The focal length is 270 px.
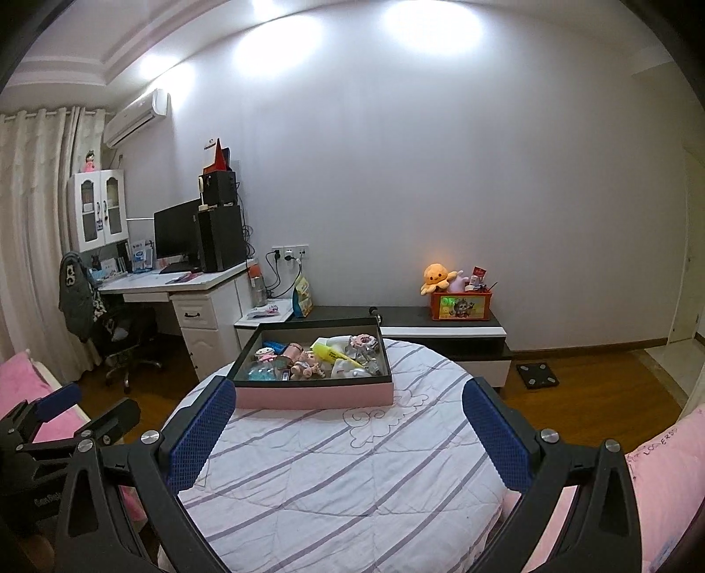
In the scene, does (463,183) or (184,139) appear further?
(184,139)

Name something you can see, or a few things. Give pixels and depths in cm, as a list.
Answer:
- low cabinet [440, 327]: 133.6 cm
- orange plush octopus [436, 276]: 137.9 cm
- orange toy box [461, 306]: 136.1 cm
- white desk [196, 284]: 123.6 cm
- monitor [175, 235]: 159.7 cm

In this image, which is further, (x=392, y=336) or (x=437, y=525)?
(x=392, y=336)

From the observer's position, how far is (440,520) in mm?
214

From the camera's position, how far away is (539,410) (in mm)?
1132

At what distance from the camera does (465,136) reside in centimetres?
124.2

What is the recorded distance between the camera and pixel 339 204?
1.517 m

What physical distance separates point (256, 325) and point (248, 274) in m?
0.370

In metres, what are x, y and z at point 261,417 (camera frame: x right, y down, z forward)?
(-0.141, 0.189, 0.403)

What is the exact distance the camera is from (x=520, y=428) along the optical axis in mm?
68

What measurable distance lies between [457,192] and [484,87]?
0.760 meters

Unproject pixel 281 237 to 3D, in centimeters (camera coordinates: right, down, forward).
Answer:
(-41.5, -40.9, 164.7)

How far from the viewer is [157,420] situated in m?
1.228

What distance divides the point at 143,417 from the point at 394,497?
1.718 m

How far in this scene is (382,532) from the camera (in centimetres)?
21.1

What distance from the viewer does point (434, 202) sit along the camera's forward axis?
4.644ft

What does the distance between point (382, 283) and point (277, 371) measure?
3.967ft

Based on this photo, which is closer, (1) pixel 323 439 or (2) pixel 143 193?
(1) pixel 323 439
